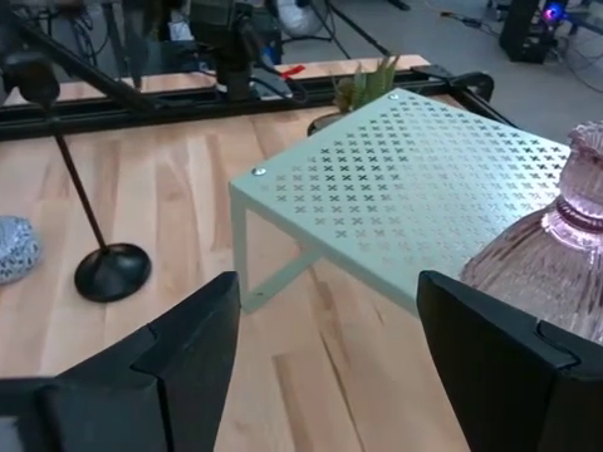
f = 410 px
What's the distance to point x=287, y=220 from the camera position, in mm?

250 millimeters

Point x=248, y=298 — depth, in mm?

361 millimeters

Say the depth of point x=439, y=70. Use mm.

730 millimeters

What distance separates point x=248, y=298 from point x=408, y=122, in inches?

8.0 inches

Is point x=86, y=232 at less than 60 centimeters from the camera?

Yes

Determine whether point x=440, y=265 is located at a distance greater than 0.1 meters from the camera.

Yes

